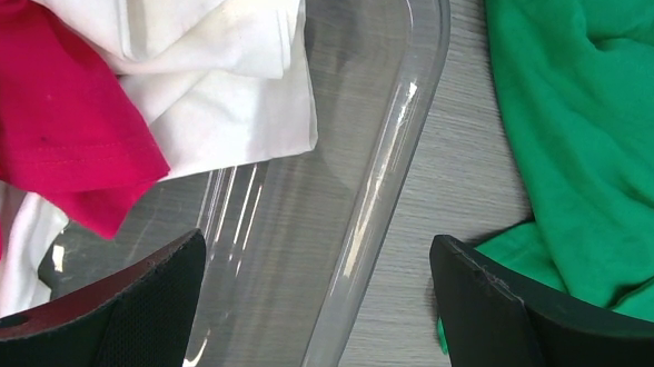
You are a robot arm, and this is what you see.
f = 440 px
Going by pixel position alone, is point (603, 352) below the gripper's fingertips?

Yes.

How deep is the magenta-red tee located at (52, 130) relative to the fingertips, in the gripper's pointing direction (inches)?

Roughly 2.3 inches ahead of the tips.

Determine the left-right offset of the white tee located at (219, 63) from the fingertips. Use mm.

It comes to 49 millimeters left.

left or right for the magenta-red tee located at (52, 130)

I'm going with left.

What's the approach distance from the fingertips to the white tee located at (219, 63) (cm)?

9.6 centimeters in the pointing direction.

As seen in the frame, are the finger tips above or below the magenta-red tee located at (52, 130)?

In the frame, the finger tips are below the magenta-red tee located at (52, 130).

